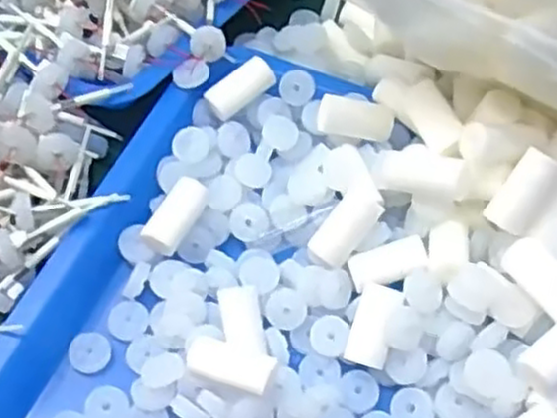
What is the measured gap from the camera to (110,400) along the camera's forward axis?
0.359 m

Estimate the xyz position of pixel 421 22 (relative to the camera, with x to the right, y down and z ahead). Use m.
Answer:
(0.068, -0.089, 0.365)

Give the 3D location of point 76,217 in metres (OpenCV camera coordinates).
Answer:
(-0.105, 0.005, 0.386)

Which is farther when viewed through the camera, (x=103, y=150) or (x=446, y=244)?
(x=103, y=150)

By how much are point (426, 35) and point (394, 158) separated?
66mm

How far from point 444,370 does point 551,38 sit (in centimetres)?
16.1

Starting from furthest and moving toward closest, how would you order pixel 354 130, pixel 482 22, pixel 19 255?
pixel 354 130 > pixel 19 255 > pixel 482 22

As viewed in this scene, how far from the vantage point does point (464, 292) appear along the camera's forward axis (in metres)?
0.361

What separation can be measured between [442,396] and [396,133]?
14.6 centimetres

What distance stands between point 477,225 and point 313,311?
3.78 inches

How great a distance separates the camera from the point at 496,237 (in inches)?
15.31

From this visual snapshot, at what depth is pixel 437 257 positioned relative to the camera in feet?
1.237

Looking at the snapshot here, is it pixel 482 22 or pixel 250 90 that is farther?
pixel 250 90

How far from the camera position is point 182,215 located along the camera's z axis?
395 mm

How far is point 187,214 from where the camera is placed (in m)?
0.395

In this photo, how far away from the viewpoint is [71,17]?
451 millimetres

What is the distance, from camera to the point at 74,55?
428 millimetres

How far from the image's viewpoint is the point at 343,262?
0.387 meters

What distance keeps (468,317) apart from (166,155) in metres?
0.189

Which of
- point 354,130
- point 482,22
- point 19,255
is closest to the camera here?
point 482,22

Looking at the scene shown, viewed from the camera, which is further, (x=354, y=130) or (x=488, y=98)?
(x=354, y=130)

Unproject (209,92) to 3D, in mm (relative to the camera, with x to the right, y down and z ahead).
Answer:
(-40, -67, 439)

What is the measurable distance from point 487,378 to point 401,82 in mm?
168
